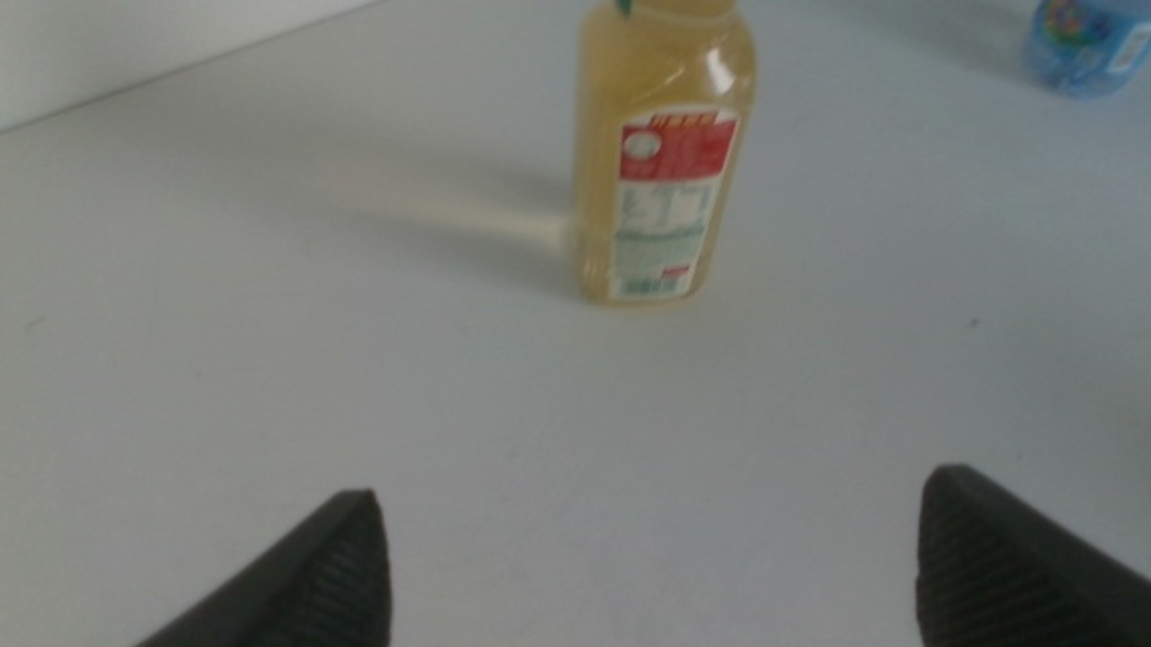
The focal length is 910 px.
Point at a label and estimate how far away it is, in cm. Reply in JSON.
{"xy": [675, 143], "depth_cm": 33.5}
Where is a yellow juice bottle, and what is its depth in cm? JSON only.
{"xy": [665, 43], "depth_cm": 30.6}
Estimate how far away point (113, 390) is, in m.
0.37
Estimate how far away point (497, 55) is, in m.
0.52
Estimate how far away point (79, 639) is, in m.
0.31
